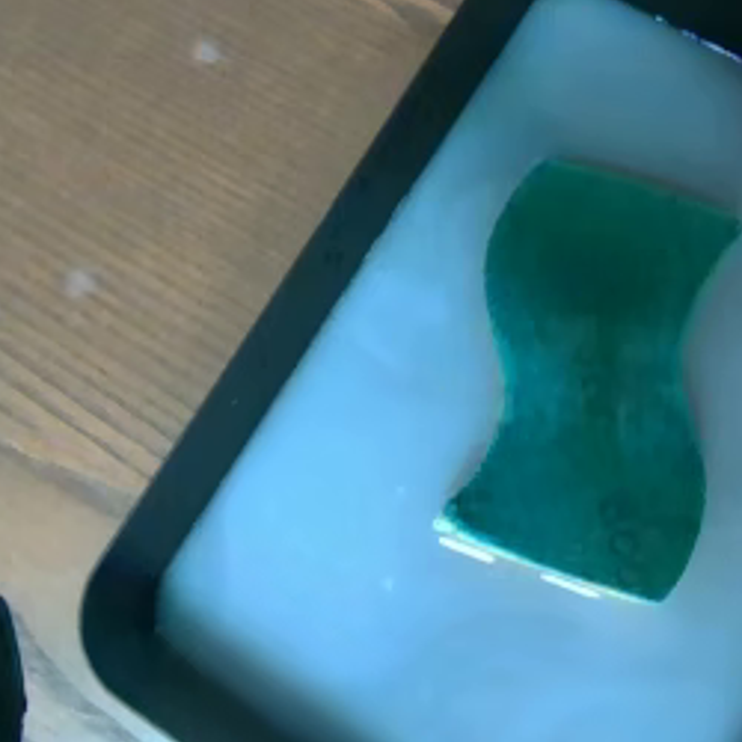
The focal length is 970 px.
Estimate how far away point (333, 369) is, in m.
0.303
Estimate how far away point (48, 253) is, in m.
0.326
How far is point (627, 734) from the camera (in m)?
0.275
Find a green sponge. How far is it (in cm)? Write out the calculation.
Position in the image: (580, 500)
Endpoints: (563, 573), (628, 178)
Size in pixels = sqrt((628 - 563)**2 + (573 - 178)**2) = 400 px
Physical size ~ 11.2 cm
Depth = focal length * physical size / size in pixels = 970 * 11.2 / 400 = 27.2 cm
